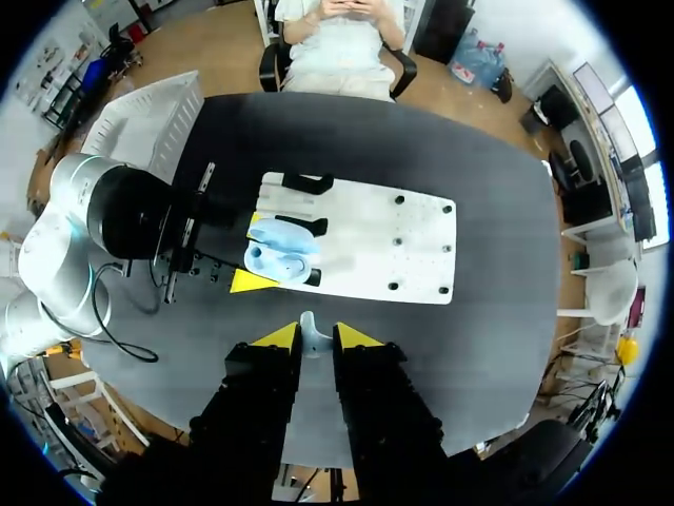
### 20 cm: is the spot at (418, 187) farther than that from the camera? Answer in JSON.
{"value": true}

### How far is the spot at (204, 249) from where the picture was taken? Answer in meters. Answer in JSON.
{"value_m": 0.297}

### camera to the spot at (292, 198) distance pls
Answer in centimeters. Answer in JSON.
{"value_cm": 30.2}

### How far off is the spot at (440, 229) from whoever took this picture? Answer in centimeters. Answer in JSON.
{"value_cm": 29.9}

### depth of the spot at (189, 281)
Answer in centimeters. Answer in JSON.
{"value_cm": 28.9}

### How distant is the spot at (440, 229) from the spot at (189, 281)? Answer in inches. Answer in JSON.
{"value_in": 15.1}

